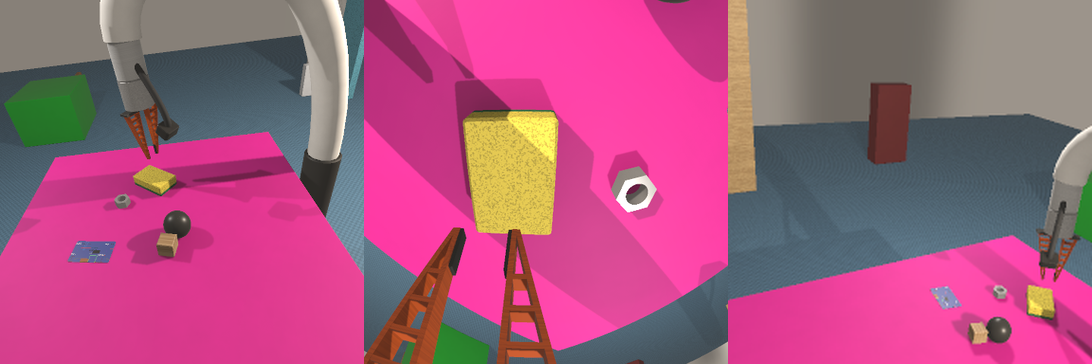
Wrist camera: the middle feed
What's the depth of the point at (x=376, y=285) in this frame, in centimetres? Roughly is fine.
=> Roughly 132 centimetres.
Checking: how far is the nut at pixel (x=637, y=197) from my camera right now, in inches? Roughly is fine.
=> I'd estimate 8 inches.
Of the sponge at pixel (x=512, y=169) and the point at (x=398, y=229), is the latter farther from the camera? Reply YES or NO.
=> YES
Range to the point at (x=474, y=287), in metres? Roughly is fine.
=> Depth: 0.27 metres.
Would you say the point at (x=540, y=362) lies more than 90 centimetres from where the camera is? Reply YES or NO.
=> YES
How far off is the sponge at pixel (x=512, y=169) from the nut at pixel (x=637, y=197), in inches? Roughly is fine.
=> It's about 4 inches.
